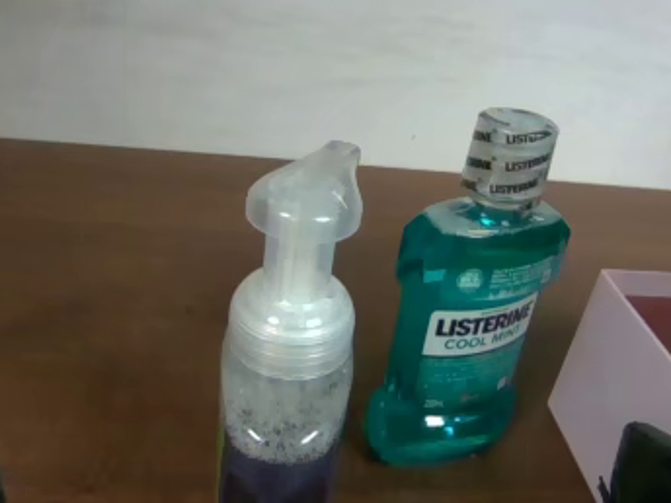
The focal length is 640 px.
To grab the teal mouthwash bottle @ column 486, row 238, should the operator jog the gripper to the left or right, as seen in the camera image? right
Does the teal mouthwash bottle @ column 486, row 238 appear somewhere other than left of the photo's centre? yes
